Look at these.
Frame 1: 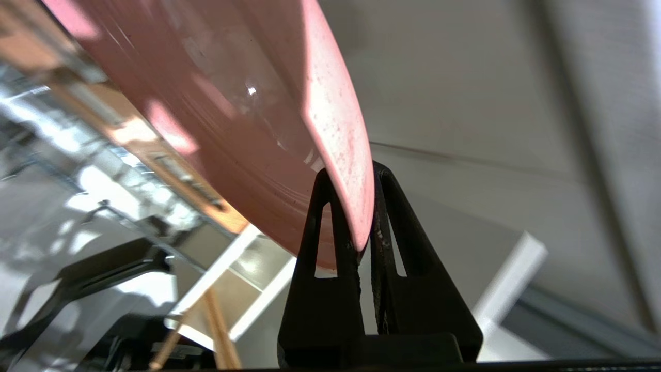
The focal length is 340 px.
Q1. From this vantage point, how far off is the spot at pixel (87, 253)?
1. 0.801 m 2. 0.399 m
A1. 1

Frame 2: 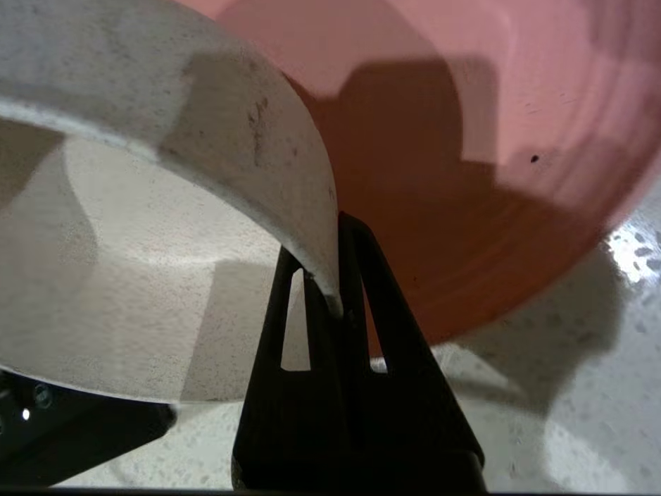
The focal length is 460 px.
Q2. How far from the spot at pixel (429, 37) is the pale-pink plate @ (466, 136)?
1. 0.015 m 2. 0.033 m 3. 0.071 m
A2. 2

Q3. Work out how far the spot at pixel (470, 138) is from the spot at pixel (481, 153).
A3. 0.006 m

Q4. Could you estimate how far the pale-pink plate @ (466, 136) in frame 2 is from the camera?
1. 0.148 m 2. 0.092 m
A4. 1

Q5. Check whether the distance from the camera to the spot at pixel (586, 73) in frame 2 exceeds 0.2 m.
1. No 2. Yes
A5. 1

